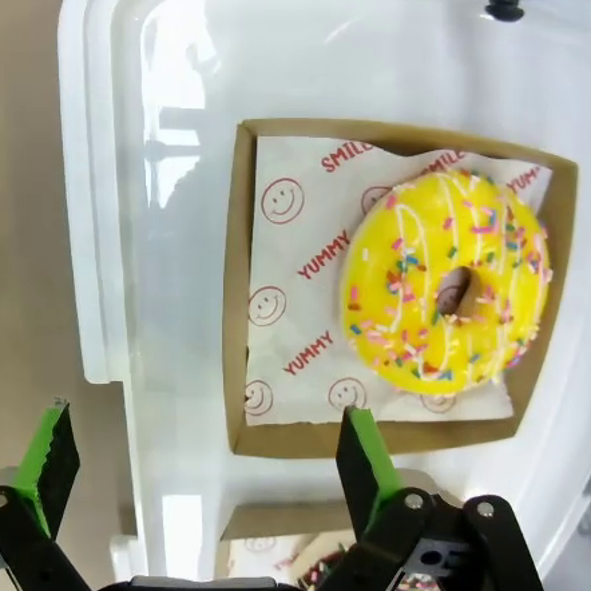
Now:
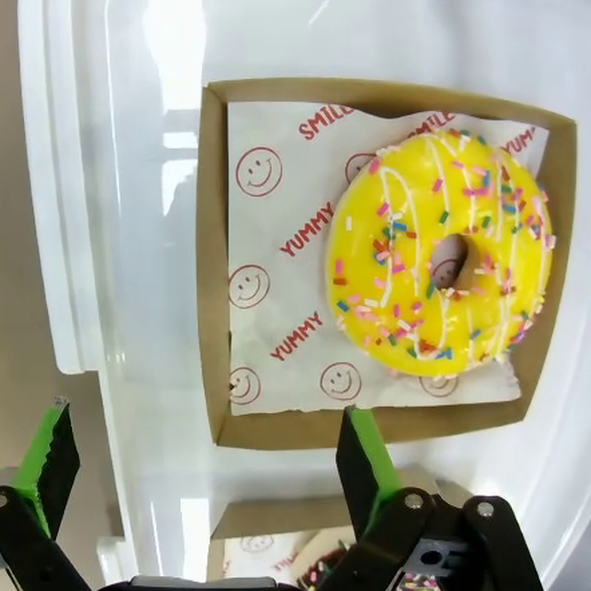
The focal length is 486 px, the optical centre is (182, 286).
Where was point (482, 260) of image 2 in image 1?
[483, 290]
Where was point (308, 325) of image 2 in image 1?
[319, 343]
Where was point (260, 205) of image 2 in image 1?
[281, 231]
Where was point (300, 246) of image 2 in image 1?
[316, 270]
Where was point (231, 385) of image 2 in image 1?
[246, 397]
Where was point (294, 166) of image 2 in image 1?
[315, 196]
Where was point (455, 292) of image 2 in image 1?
[457, 318]
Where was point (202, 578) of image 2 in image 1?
[209, 577]
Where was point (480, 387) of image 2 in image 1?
[476, 405]
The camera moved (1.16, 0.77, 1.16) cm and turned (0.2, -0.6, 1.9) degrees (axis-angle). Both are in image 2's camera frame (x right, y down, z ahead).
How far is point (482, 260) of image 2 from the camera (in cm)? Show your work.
Same point in image 1: (483, 290)
Lens distortion: too large to triangulate
Depth ≈ 15.4 cm
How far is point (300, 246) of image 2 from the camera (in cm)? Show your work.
Same point in image 1: (316, 270)
Lens distortion: small
With the camera's turn undone = (316, 270) rotated by (-0.2, 0.6, -1.9) degrees = (321, 267)
Disparity in x = 321 − 300 = 21 px
Pixels from centre = 321 − 182 = 139 px
Depth = (focal length × move right − pixels from centre × move ahead) / disparity = (486 × 1.16 − 139 × 1.16) / 21 = (563.76 − 161.24) / 21 = 402.52 / 21 = 19.2 cm
